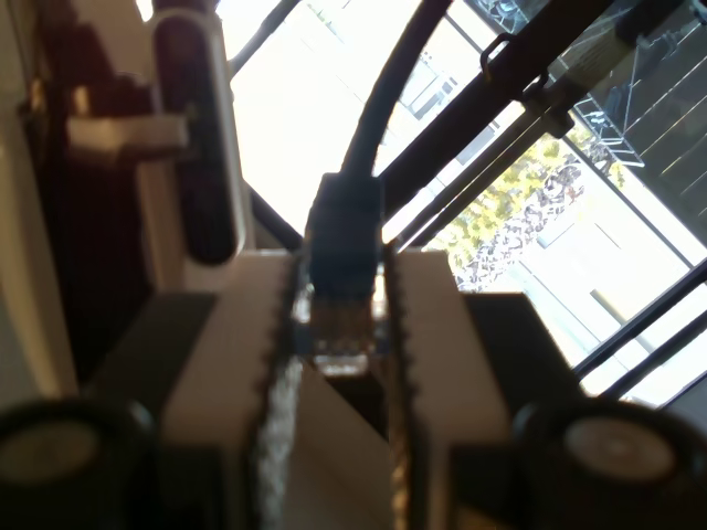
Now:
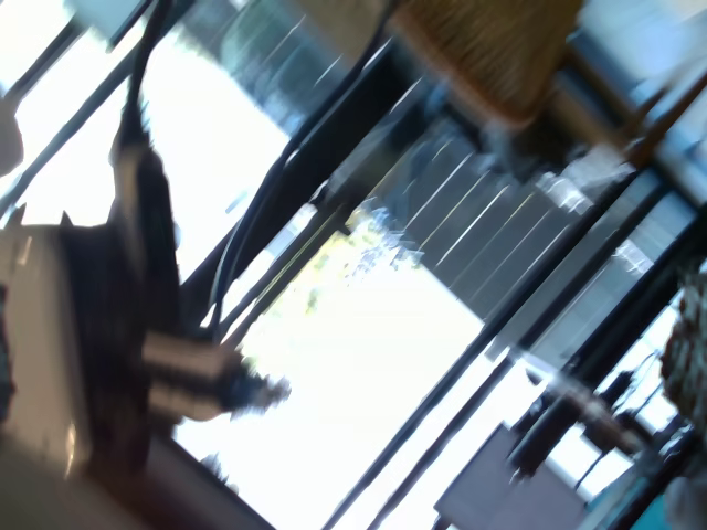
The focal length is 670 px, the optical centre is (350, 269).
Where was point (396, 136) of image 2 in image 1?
[627, 26]
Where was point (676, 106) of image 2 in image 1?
out of view
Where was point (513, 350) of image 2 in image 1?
out of view
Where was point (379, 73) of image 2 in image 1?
out of view
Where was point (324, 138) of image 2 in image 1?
[541, 27]
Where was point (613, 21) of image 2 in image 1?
out of view
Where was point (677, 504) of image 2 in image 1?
out of view
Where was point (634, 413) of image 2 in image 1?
out of view
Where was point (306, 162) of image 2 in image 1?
[517, 55]
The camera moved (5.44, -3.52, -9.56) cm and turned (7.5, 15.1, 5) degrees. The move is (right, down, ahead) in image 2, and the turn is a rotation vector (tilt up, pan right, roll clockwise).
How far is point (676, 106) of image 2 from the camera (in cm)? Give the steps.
In image 1: out of view, so can't triangulate
Estimated depth: about 193.5 cm
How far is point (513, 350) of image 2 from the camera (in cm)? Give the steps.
In image 1: out of view, so can't triangulate
Estimated depth: about 282.4 cm
